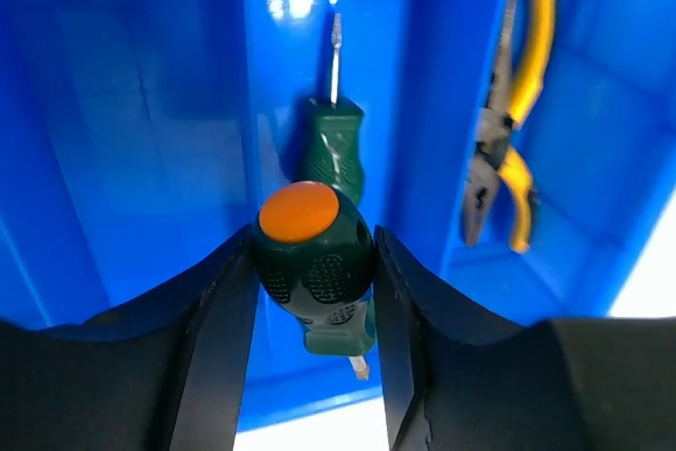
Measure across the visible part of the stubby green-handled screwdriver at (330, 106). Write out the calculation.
Real span ≈ 2.5 cm
Edge pixels: (307, 103), (361, 110)
Span in the image = sqrt((361 - 307)^2 + (110 - 103)^2) = 54 px
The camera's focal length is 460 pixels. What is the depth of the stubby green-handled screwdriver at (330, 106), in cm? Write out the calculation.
Depth = focal length * real span / span in the image = 460 * 2.5 / 54 = 21.3 cm
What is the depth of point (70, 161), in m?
0.197
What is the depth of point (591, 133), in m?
0.217
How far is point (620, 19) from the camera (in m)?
0.194
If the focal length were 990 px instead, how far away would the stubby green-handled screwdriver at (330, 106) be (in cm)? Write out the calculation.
Depth = focal length * real span / span in the image = 990 * 2.5 / 54 = 45.8 cm
